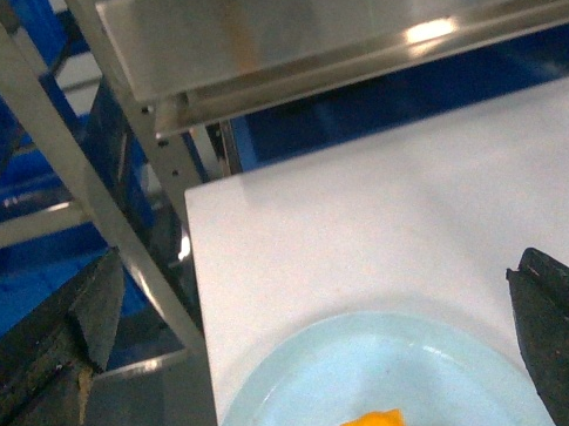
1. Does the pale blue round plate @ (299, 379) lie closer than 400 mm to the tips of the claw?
yes
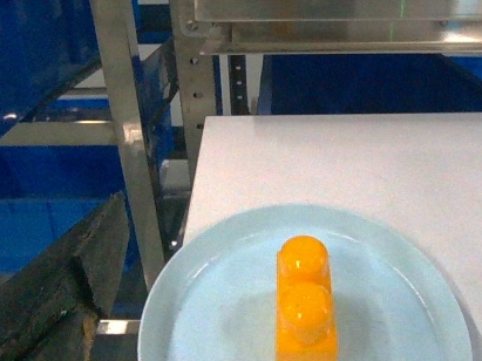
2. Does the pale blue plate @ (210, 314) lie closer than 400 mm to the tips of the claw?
yes
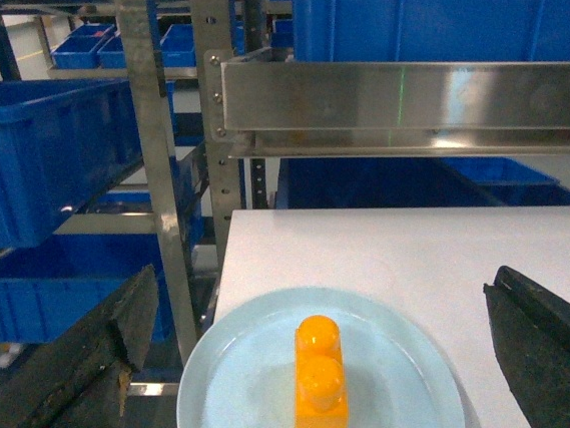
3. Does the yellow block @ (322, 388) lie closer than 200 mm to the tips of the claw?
yes
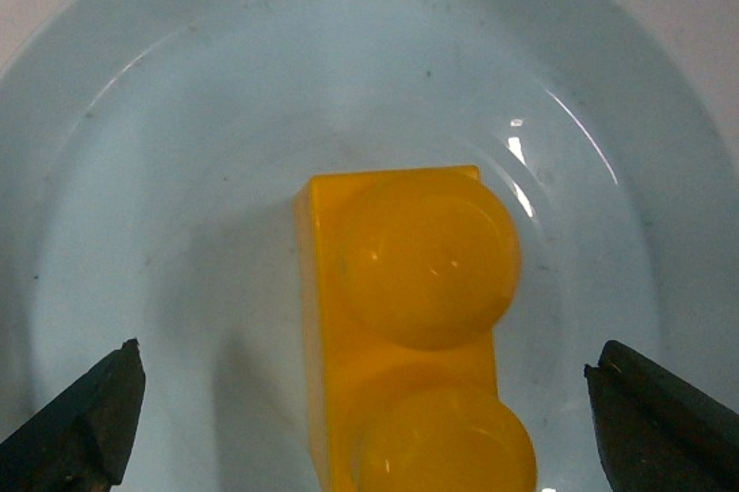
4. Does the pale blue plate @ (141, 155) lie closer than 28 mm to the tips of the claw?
no
